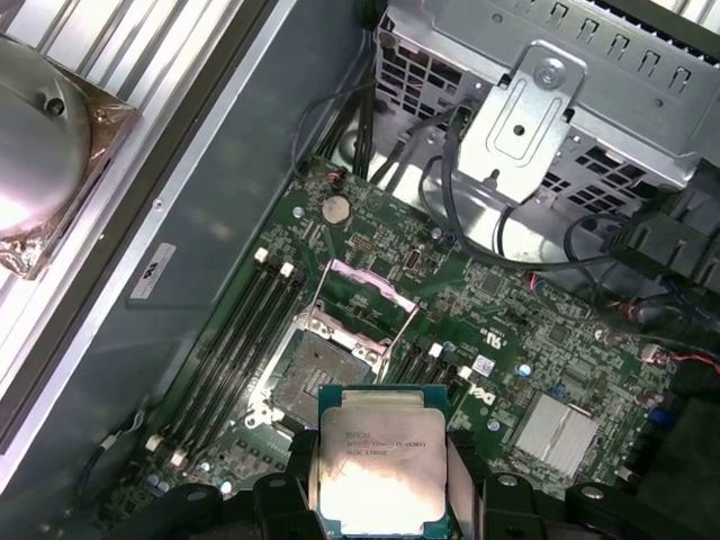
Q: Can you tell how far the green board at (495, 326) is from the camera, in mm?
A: 316 millimetres
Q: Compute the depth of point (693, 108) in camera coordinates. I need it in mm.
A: 241 millimetres
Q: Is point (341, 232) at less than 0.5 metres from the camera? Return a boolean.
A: true
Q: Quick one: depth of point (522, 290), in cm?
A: 31.7 centimetres
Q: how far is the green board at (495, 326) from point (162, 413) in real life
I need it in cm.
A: 24.3 centimetres
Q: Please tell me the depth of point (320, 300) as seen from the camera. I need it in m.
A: 0.319 metres
